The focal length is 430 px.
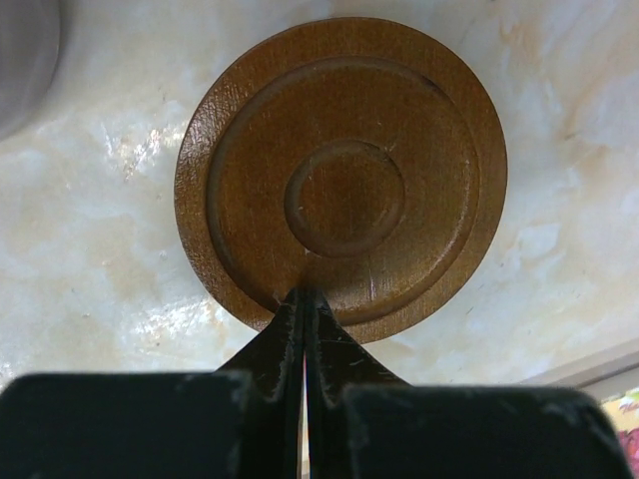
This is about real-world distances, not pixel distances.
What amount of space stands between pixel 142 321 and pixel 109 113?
7.2 centimetres

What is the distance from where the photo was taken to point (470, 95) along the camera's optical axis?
0.130m

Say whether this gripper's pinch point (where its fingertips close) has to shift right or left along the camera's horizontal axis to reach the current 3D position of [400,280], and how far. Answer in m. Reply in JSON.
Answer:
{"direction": "right", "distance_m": 0.033}

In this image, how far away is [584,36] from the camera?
0.462ft

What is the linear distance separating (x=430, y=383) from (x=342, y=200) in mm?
97

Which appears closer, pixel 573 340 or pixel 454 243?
pixel 454 243

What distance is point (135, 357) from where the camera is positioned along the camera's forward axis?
157 millimetres

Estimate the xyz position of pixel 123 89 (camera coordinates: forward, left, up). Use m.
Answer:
(0.124, 0.058, 0.044)

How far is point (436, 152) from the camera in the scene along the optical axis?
0.437 feet

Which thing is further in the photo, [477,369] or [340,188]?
[477,369]

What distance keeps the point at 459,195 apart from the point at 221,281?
3.22 inches

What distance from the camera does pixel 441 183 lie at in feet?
0.448

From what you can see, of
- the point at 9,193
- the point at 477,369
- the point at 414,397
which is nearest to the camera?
the point at 414,397

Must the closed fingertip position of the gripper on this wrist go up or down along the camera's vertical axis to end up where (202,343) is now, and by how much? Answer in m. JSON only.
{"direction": "down", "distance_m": 0.020}

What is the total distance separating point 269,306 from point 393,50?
0.088 meters

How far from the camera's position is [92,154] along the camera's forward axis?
0.424 feet

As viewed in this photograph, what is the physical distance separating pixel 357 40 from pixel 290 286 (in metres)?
0.078

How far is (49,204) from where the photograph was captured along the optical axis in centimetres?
13.3

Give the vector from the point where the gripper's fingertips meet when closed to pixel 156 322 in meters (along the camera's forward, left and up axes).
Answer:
(0.004, 0.053, -0.011)

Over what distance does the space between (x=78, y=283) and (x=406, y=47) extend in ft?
0.424

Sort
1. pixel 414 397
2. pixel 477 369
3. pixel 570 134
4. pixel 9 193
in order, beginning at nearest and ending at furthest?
1. pixel 414 397
2. pixel 9 193
3. pixel 570 134
4. pixel 477 369

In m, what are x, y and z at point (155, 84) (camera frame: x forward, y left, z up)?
(0.125, 0.049, 0.046)

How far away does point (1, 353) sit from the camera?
5.83 inches

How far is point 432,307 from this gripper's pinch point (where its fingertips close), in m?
0.045

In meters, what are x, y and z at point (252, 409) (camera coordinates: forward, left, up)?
(0.038, 0.006, -0.015)

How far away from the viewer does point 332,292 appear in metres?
0.146
